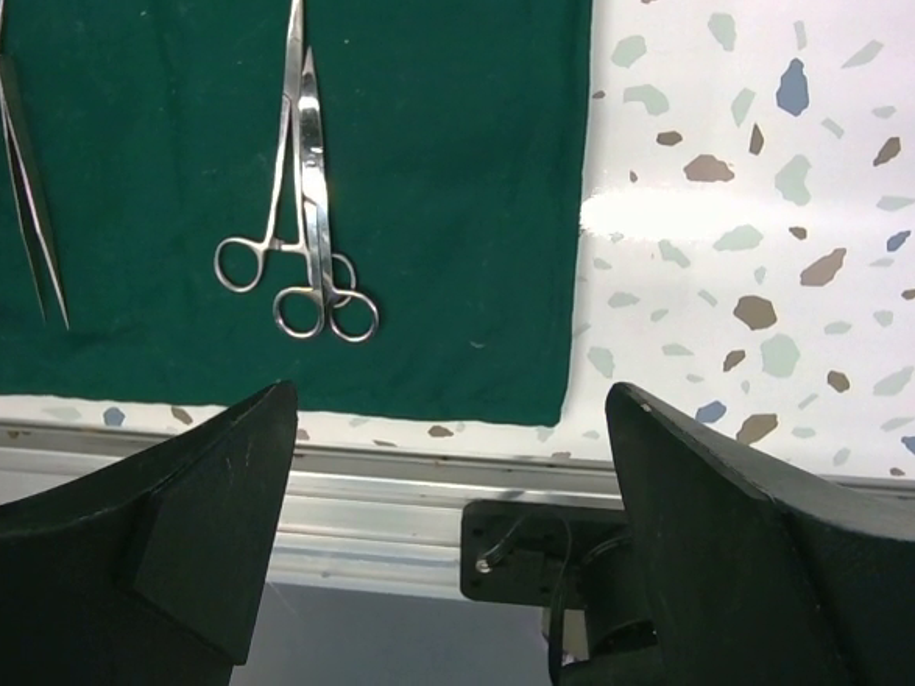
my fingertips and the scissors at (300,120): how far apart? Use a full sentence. The distance separating the scissors at (300,120) from the fingertips is 0.175 m.
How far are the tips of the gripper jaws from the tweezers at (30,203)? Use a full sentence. The straight-line distance between the gripper tips and the tweezers at (30,203) is 0.265 m.
